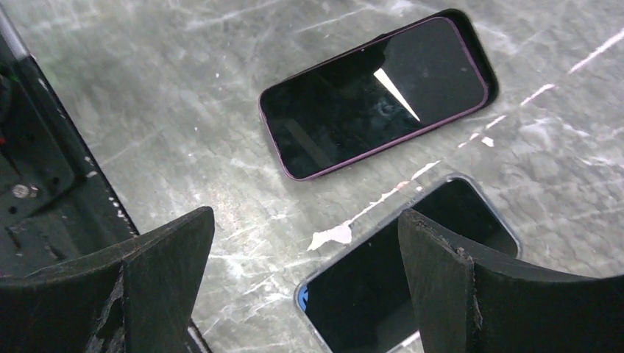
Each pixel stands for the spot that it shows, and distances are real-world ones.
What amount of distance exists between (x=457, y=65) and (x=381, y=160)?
0.082m

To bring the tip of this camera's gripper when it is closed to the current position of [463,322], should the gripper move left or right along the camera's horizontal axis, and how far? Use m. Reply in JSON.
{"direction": "right", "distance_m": 0.044}

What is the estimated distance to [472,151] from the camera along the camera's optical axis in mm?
231

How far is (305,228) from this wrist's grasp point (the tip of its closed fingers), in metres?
0.089

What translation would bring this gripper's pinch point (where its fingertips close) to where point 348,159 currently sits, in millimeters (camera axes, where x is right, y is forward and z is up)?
(26, 67, 29)

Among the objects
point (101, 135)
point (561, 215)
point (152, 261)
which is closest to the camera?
point (152, 261)

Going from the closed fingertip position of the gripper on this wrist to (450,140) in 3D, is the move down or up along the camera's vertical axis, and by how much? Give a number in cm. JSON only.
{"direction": "up", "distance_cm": 4.4}

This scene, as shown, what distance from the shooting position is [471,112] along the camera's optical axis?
21.7 centimetres

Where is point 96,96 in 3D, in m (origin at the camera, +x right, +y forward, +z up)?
(-0.178, 0.254, 0.063)

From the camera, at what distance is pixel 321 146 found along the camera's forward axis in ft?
0.717

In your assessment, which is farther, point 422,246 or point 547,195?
point 547,195

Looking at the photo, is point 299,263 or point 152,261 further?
point 299,263

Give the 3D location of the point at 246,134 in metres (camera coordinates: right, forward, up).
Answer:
(-0.055, 0.243, 0.030)

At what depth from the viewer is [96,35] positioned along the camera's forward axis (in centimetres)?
25.7

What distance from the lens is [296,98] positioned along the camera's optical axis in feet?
0.729

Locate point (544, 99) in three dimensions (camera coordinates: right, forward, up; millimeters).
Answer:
(164, 229, 55)

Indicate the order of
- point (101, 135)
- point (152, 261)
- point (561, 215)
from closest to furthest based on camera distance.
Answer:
point (152, 261)
point (561, 215)
point (101, 135)

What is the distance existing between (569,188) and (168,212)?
29.5 cm

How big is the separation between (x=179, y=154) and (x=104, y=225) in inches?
3.16

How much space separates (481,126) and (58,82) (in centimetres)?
33.4

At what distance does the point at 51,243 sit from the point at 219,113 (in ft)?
0.541

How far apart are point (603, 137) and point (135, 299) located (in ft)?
0.967

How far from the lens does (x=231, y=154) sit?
243 millimetres

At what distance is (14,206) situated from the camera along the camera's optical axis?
243 mm

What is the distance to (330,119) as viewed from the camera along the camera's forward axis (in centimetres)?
21.9

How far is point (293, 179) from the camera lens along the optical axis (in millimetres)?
239

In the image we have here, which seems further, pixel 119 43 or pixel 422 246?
pixel 119 43
